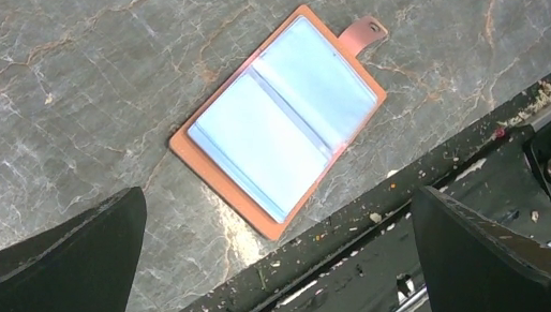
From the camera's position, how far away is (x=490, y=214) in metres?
0.428

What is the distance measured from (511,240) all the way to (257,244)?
25.2cm

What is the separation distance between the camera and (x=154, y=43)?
32.0cm

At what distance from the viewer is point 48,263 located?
8.9 cm

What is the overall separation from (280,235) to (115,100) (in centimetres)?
14.8

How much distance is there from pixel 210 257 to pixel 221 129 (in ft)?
0.292

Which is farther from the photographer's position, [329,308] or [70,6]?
[329,308]

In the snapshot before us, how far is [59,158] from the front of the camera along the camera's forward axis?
0.290 meters

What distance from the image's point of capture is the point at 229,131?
1.073 ft

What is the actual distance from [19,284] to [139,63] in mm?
255

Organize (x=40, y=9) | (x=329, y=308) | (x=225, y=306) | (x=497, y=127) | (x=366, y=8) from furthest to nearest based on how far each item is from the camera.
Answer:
1. (x=497, y=127)
2. (x=366, y=8)
3. (x=329, y=308)
4. (x=225, y=306)
5. (x=40, y=9)

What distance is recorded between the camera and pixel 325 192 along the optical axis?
36.3 cm

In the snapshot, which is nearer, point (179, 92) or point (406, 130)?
point (179, 92)

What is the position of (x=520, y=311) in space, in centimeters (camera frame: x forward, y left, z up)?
(8.2, -4.3, -2.8)

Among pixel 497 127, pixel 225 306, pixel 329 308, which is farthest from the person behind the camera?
pixel 497 127

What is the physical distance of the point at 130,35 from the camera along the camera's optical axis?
1.029 feet

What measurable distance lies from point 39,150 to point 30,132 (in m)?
0.012

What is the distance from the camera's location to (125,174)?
0.305 meters

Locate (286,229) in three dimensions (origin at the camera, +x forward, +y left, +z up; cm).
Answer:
(34.8, -0.8, -5.5)

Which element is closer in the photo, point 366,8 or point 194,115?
point 194,115

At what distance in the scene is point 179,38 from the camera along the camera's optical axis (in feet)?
1.072

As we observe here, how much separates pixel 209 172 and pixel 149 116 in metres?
0.055

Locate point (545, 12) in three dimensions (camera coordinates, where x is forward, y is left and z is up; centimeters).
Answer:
(49.4, -29.5, 15.7)
